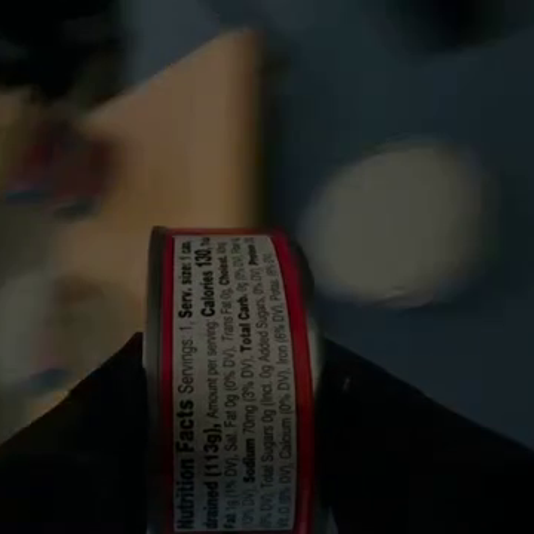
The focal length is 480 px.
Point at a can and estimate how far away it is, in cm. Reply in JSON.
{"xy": [230, 346], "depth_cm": 8.6}
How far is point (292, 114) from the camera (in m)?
0.336
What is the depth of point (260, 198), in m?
0.335
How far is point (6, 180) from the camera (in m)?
0.346
